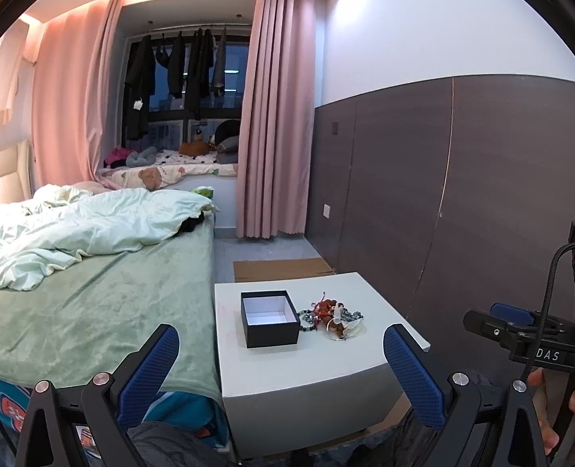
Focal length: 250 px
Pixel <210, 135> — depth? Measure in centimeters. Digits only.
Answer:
261.7
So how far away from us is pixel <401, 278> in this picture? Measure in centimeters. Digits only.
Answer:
101.9
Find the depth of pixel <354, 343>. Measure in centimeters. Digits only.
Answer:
46.3
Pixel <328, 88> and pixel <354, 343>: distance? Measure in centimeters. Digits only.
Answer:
192.8
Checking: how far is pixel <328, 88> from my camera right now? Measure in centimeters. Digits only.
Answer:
175.8
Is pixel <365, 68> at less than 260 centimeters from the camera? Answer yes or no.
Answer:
yes
